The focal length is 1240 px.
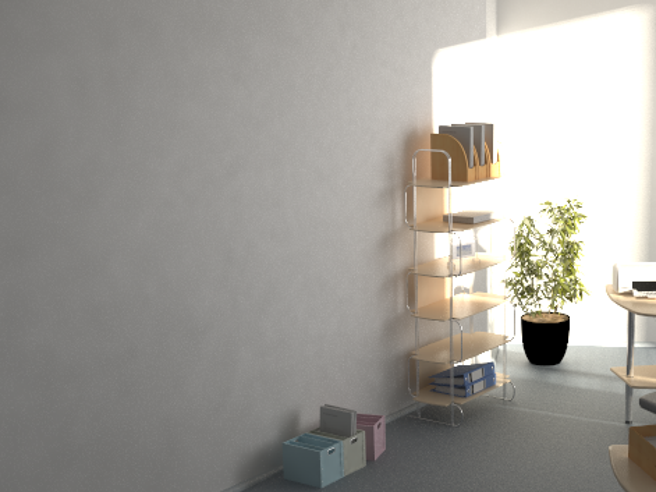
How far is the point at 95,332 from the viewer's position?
17.7 feet

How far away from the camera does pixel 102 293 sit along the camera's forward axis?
5.40 meters

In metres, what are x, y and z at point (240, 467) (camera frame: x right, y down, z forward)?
(-0.44, 1.11, 6.18)

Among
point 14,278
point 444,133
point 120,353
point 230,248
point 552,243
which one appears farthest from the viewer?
point 552,243

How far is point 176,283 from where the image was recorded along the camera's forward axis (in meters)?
5.73

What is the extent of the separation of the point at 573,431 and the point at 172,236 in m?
2.59

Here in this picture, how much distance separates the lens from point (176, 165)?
567cm

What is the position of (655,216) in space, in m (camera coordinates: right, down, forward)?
(2.24, -0.21, 8.34)

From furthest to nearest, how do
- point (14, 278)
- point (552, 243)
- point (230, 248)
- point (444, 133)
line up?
point (552, 243)
point (444, 133)
point (230, 248)
point (14, 278)

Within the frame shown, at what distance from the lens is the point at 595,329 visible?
857 centimetres

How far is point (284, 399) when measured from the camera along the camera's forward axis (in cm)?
640

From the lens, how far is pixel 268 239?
6192 millimetres

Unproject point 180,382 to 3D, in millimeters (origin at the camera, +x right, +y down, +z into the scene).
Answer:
(-682, 637, 5804)

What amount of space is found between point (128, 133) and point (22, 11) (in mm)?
703

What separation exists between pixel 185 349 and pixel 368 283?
4.61 feet

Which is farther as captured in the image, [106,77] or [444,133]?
[444,133]

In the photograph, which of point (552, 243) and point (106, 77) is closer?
point (106, 77)

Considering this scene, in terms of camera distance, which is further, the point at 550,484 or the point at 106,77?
the point at 550,484

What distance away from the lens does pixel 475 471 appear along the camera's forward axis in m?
6.26

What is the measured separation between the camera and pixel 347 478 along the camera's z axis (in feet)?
20.5

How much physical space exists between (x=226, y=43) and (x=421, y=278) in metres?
1.99

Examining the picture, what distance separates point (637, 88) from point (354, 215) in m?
2.60

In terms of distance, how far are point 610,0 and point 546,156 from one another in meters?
1.11
